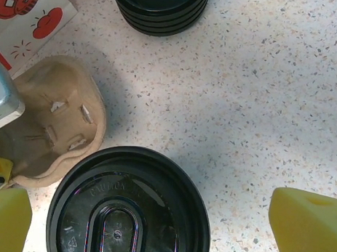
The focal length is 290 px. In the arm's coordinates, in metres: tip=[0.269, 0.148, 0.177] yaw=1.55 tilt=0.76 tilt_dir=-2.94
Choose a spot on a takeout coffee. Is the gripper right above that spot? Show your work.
Takeout coffee: pixel (127, 209)
Where the gripper would land: (170, 193)
Offset right in the picture ≈ -0.021 m
Offset up in the picture ≈ -0.007 m
Picture right, in the arm's axes = (cos(yaw), sin(yaw)) = (cos(1.55), sin(1.55)) = (0.021, 1.000)
Picture up, in the arm's axes = (-sin(yaw), cos(yaw)) = (-1.000, 0.021)
Move = offset right · picture right + offset up · picture up = -0.021 · (0.021, 1.000) + (-0.007) · (-1.000, 0.021) = (0.007, -0.021) m
Target = tip + move = (0.269, 0.148) + (0.007, -0.021) = (0.276, 0.127) m
Length of the move = √(0.007² + (-0.021)²) = 0.022 m
Lined up (within 0.02 m)? 0.022 ≥ 0.02, so no
